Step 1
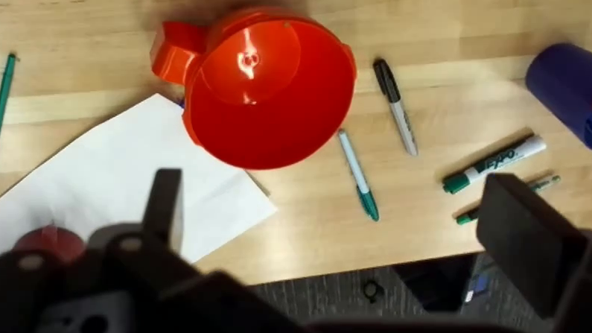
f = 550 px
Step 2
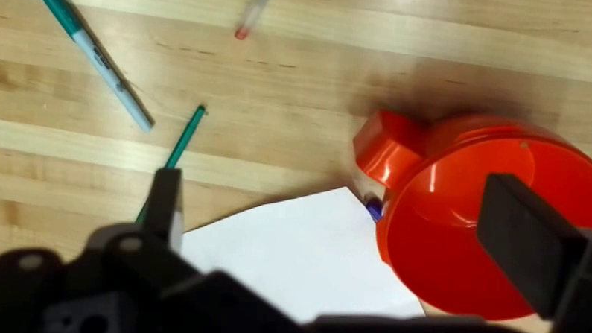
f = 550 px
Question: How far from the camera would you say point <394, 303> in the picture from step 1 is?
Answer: 2414 mm.

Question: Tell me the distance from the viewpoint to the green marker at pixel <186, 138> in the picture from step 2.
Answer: 422 mm.

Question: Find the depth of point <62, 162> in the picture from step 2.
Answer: 442 mm.

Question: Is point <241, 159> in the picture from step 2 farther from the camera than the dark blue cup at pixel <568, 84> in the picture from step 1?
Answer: No.

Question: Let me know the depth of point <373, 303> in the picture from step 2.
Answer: 490 mm.

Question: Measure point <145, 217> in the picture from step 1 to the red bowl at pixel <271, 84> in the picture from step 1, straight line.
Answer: 398 mm.

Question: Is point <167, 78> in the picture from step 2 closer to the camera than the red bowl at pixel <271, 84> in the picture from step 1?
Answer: Yes.

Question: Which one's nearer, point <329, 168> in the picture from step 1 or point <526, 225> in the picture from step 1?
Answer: Point <526, 225> in the picture from step 1.

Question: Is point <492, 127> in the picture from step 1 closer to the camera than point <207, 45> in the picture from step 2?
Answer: No.

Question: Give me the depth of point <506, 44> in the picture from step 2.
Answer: 389 mm.

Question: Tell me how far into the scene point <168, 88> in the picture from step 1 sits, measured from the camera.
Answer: 487 mm.

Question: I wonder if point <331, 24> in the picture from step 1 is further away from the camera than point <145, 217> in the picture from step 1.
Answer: Yes.

